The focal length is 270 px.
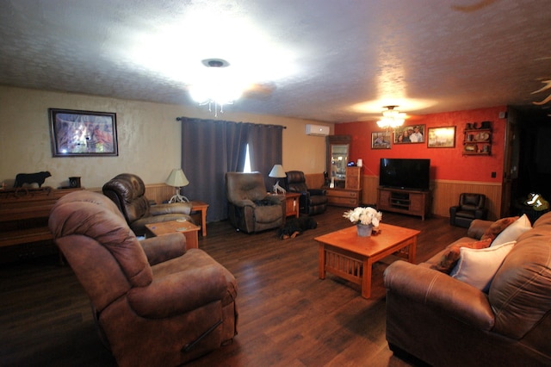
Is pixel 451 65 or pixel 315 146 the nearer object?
pixel 451 65

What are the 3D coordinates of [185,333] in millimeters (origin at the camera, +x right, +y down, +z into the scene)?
(-579, 967, 1743)

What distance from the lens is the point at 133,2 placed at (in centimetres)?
163

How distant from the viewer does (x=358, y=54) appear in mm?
2512

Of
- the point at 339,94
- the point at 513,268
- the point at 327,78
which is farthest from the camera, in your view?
the point at 339,94

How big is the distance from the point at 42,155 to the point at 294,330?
165 inches

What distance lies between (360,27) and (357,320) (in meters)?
2.32

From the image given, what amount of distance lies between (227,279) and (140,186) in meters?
2.69

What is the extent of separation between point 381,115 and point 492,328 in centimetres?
548

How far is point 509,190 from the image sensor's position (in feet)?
18.7

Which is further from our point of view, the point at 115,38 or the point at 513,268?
the point at 115,38

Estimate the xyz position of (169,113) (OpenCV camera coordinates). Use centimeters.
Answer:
(-196, -129, 498)

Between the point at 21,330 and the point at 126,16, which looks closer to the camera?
the point at 126,16

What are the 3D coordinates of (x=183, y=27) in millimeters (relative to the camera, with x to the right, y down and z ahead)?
(-668, -1131, 1972)

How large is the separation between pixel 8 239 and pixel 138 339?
278 cm

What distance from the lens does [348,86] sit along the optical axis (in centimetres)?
366

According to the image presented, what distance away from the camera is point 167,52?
2.44 meters

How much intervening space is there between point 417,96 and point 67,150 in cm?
541

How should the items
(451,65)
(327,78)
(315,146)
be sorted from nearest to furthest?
(451,65)
(327,78)
(315,146)

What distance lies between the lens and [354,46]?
7.57ft

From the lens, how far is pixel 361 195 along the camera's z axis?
7410 mm

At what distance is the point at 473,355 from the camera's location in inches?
60.1

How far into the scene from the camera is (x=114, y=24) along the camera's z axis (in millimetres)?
1925
